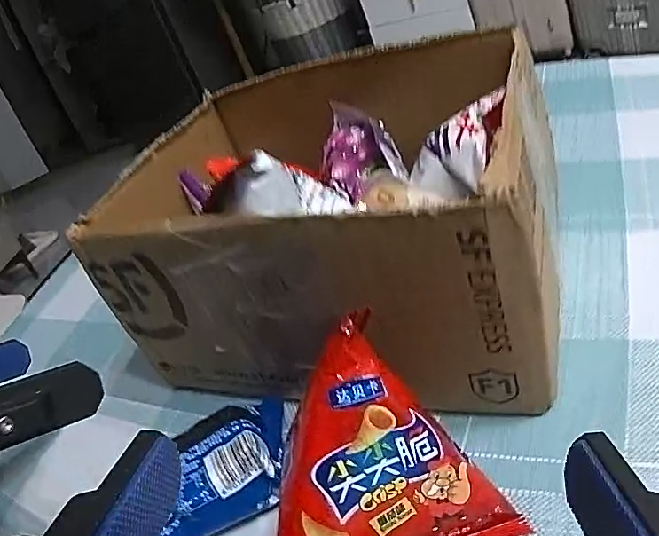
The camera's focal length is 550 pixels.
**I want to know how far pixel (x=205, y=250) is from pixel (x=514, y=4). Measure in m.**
1.609 m or so.

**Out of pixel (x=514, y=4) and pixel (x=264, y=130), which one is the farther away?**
Pixel (x=514, y=4) is deeper.

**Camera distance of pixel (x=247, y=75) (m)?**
Looks like 2.089 m.

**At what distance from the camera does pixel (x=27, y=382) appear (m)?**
It's about 0.158 m away.

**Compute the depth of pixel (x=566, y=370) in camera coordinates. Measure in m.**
Estimated at 0.201 m.

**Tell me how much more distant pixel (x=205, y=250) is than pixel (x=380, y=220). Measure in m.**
Pixel (x=205, y=250) is farther by 0.038 m.

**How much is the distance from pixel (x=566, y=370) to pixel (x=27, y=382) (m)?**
I get 0.200 m.

